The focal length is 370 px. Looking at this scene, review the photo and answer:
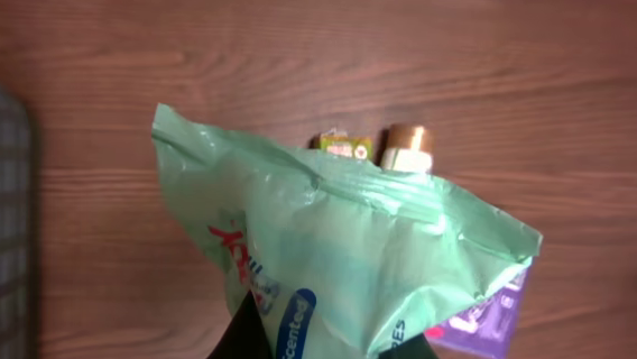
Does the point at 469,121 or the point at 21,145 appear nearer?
the point at 21,145

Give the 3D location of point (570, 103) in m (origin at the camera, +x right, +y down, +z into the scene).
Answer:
(0.304, -0.092, 0.438)

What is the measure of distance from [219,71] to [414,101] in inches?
8.47

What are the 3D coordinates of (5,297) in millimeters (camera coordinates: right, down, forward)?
(-246, 93, 283)

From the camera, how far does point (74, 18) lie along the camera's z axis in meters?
0.35

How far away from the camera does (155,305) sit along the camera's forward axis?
1.216 ft

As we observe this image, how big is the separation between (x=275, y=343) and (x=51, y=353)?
0.41 meters

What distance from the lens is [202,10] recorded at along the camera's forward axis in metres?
0.37

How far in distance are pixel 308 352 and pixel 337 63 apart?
0.37 meters

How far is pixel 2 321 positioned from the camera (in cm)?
28.0

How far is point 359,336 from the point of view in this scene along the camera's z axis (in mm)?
66

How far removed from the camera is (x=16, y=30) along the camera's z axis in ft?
1.14

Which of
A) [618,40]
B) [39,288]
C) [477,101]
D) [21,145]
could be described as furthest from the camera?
[618,40]

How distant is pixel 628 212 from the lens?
45.1 centimetres

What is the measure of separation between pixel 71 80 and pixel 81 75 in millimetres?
11

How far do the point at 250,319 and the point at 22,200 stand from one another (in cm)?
33.3

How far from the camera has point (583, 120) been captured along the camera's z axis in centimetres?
44.1

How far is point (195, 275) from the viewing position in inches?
14.80

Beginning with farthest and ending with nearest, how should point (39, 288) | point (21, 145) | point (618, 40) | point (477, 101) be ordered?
1. point (618, 40)
2. point (477, 101)
3. point (39, 288)
4. point (21, 145)

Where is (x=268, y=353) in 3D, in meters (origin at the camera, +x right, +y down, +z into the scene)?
(-0.009, 0.030, 0.062)

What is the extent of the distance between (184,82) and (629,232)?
0.56 meters

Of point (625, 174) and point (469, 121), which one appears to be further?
point (625, 174)

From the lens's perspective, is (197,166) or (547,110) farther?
(547,110)
